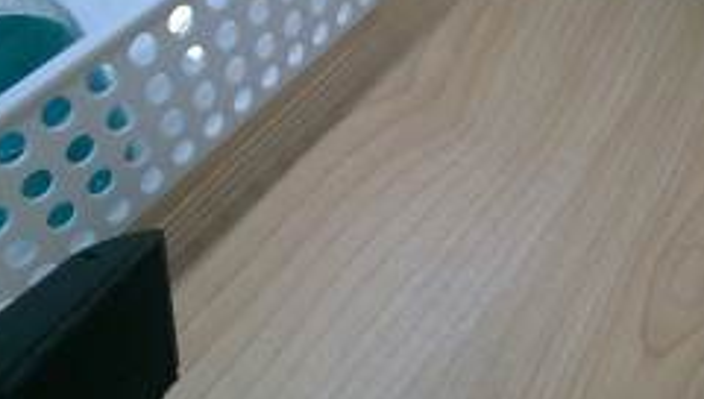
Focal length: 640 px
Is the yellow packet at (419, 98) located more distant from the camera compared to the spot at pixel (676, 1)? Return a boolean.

Not in this picture

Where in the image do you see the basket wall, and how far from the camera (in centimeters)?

(130, 86), 18 centimetres

